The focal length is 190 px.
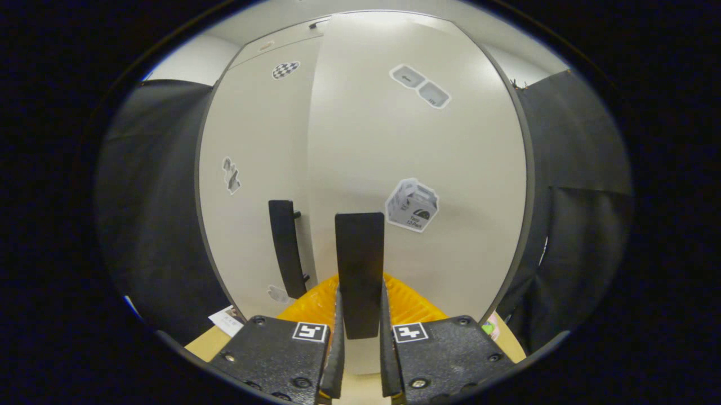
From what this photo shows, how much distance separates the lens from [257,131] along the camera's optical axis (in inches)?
6.05

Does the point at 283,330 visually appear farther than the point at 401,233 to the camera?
No

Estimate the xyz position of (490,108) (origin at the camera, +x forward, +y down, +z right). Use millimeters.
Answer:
(118, -109, 126)

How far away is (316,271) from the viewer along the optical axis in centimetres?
16.0

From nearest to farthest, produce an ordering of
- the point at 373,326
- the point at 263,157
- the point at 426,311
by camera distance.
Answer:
the point at 426,311 → the point at 373,326 → the point at 263,157

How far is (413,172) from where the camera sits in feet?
0.458

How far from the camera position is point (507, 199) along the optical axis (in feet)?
0.432

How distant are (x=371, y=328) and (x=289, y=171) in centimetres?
17.2

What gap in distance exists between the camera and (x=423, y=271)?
15.3 cm

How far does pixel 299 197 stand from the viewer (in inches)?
6.26

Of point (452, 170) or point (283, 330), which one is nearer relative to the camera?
point (283, 330)

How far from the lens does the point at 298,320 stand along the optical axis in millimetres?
71

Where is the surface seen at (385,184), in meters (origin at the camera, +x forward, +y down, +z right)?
(0.143, -0.020, 0.019)

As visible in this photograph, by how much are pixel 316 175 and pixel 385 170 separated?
0.188ft

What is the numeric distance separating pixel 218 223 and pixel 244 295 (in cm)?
12.9

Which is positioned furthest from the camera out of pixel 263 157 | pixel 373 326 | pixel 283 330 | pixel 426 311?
pixel 263 157

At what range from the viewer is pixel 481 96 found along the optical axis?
11.7cm

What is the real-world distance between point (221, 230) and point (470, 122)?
31.2 centimetres

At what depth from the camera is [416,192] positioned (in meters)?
0.142

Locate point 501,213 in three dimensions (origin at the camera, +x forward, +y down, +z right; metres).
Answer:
(0.135, 0.007, 0.133)

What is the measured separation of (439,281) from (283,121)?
0.237 metres

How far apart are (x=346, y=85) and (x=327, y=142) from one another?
2.64 inches

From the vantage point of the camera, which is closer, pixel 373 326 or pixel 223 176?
pixel 373 326
